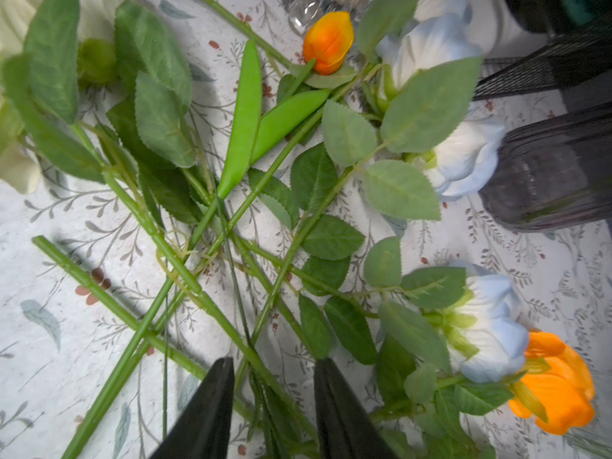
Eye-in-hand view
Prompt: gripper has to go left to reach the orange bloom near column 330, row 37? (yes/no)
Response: no

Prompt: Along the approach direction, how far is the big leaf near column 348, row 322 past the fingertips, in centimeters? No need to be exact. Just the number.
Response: 7

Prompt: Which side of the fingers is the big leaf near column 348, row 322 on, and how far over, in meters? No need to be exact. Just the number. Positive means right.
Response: 0.05

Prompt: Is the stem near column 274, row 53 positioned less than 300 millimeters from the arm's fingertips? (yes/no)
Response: yes

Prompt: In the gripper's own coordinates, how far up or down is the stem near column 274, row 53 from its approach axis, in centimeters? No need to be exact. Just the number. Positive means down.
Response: -11

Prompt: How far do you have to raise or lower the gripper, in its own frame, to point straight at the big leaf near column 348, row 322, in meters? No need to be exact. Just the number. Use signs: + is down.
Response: 0.05

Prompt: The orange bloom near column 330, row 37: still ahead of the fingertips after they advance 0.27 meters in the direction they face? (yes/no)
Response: no

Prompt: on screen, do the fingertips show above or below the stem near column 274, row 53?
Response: below

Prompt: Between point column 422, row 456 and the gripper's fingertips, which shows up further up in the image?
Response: the gripper's fingertips

